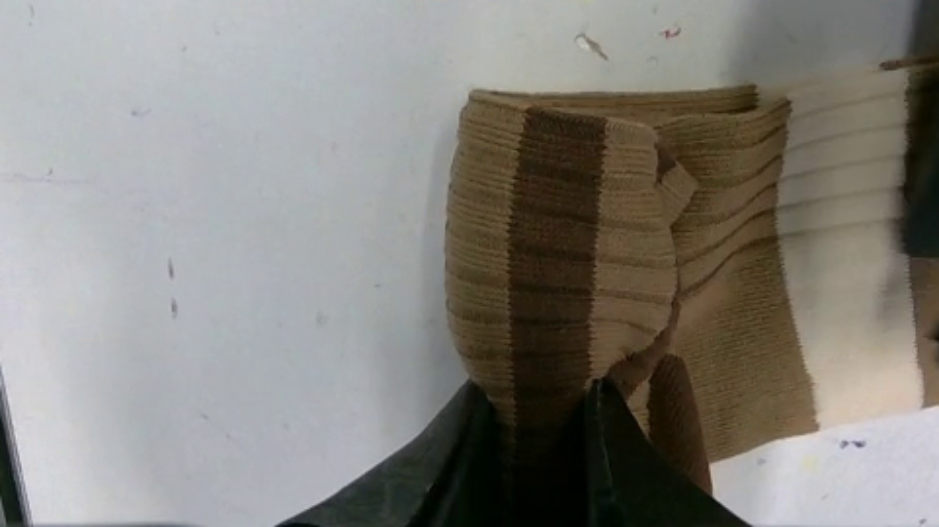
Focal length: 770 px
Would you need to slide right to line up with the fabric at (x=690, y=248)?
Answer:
Yes.
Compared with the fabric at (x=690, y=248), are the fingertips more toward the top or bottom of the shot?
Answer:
Bottom.
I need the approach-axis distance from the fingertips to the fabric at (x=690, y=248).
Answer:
1.7 centimeters.
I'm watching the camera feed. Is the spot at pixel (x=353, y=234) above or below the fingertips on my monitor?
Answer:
Above.
